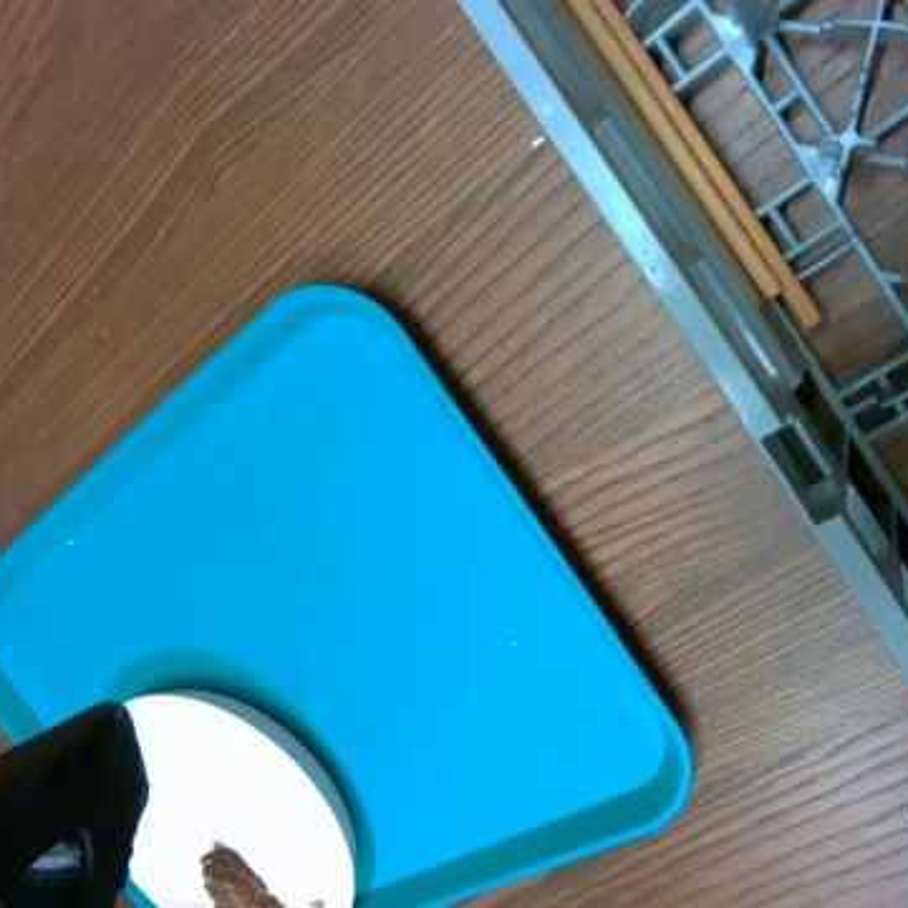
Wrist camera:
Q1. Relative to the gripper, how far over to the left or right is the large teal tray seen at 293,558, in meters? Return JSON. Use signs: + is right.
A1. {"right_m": -0.125}

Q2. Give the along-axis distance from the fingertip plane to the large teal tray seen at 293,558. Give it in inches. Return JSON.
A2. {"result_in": 11.5}

